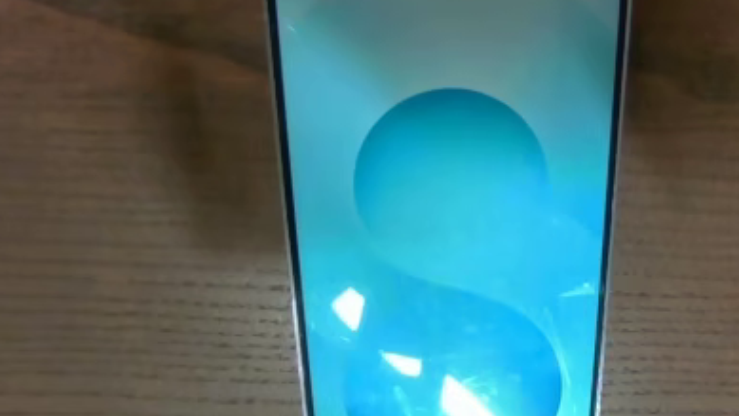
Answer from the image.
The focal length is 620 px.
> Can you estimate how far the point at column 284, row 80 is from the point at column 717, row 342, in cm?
approximately 11.8 cm
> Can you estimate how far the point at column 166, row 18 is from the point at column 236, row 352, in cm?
approximately 7.4 cm
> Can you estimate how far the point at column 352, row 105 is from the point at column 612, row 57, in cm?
approximately 5.2 cm
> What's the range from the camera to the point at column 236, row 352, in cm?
approximately 15.0 cm
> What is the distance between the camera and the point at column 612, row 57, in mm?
approximately 119 mm
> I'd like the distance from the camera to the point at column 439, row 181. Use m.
approximately 0.127 m
